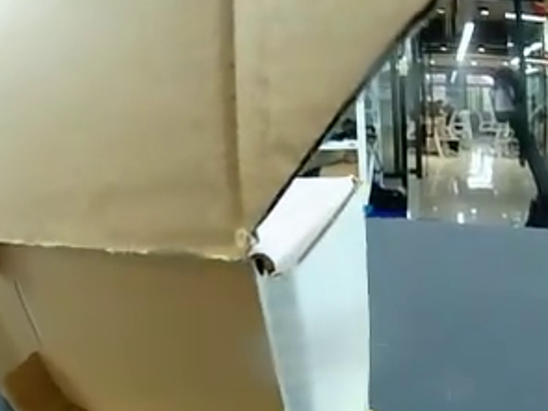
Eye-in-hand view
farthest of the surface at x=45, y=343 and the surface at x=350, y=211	the surface at x=45, y=343
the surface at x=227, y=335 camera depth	12.0 cm
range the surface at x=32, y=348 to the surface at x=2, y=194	16.3 cm
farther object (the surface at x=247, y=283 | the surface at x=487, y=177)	the surface at x=487, y=177
